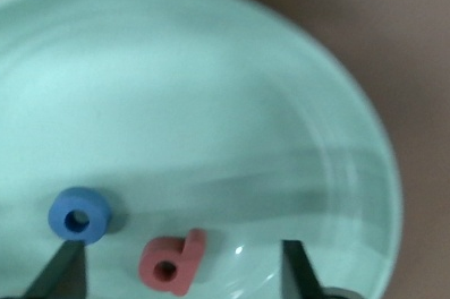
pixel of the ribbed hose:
No ribbed hose in view.
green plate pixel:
(139, 76)
